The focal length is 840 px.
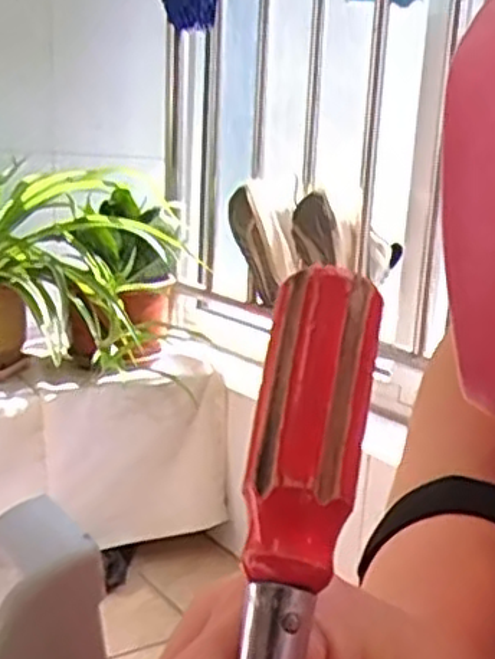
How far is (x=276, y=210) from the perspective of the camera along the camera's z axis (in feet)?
4.068

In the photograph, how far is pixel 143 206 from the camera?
1.272 m

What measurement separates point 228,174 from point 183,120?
14.4 cm

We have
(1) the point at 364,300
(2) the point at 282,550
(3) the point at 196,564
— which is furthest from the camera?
(3) the point at 196,564

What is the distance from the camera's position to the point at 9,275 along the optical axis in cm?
121.2

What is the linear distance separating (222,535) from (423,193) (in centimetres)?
58.7

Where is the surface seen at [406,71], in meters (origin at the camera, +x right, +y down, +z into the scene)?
(0.196, -0.315, 1.077)

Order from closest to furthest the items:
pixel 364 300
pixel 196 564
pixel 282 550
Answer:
pixel 282 550 < pixel 364 300 < pixel 196 564

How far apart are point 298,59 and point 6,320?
1.895 feet

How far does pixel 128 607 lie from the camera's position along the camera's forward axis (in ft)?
3.674

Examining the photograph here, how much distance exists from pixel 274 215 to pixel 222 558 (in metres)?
0.516

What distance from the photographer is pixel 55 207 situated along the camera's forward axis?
1307 mm

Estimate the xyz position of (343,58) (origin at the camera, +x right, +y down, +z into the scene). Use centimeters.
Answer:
(12.2, -34.2, 111.5)

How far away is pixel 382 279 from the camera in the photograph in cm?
116.1

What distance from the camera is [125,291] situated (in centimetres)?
123.2

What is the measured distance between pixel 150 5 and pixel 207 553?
3.937 ft

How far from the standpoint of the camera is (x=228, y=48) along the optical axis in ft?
4.456

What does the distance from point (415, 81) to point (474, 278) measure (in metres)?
0.885

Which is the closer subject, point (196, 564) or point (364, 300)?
point (364, 300)

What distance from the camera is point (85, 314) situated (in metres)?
1.230

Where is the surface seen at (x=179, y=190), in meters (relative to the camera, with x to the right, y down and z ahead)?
(-0.118, -0.237, 1.496)
